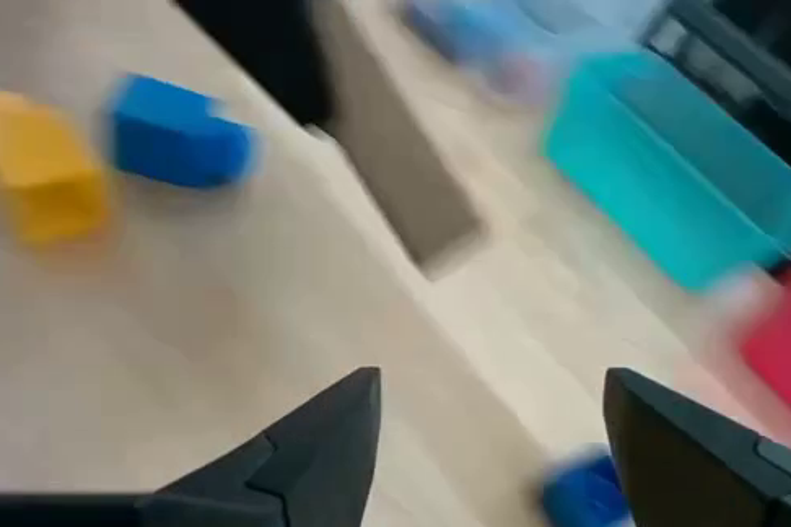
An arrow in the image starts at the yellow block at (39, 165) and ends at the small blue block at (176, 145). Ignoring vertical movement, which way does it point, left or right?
right
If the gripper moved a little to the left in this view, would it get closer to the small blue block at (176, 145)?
yes
